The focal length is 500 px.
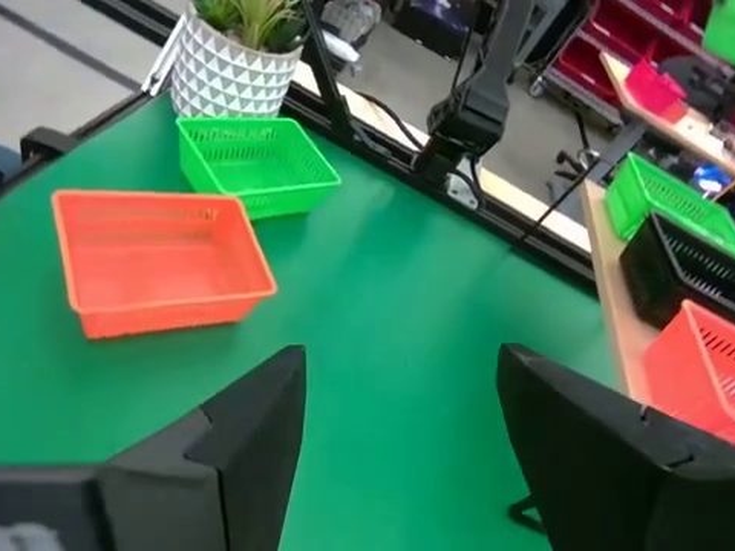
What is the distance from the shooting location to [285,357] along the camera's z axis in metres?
0.096

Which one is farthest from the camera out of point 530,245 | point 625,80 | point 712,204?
point 625,80

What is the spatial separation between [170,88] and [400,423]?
48.7cm

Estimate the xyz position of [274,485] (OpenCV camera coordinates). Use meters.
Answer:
(-0.015, 0.034, 0.080)

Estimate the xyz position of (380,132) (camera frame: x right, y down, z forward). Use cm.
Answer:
(1.9, -21.5, 75.0)

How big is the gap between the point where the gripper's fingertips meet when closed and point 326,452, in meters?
0.307

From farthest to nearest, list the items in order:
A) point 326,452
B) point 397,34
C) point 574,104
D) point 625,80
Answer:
1. point 574,104
2. point 397,34
3. point 625,80
4. point 326,452

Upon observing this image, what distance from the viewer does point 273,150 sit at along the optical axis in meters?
0.591

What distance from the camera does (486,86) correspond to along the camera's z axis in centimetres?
62.5

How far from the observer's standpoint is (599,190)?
24.82 inches

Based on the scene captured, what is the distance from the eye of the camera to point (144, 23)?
67.2 centimetres

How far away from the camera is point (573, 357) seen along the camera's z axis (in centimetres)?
62.8

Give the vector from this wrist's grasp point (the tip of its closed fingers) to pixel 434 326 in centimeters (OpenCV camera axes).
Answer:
(6.5, 3.7, 43.7)

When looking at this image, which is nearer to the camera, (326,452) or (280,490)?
(280,490)

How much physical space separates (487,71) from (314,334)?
1.321 ft

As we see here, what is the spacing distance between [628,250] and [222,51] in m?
0.460

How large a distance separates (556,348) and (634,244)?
0.178m

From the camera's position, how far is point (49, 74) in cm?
183.7

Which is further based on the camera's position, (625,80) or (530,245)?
(625,80)

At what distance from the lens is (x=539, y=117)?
13.773 feet

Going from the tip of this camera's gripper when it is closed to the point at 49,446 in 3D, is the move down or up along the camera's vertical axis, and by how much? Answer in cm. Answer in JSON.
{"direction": "down", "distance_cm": 8.8}

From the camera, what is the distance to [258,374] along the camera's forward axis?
87mm

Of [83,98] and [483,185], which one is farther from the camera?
[83,98]

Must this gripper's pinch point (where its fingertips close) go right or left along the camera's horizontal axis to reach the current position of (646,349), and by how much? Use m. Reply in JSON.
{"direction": "right", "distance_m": 0.228}

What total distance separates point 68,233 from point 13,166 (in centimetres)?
12.2

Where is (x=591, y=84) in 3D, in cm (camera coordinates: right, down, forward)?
(205.1, -174.6, 460.4)

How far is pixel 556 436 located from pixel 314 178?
51.2 centimetres
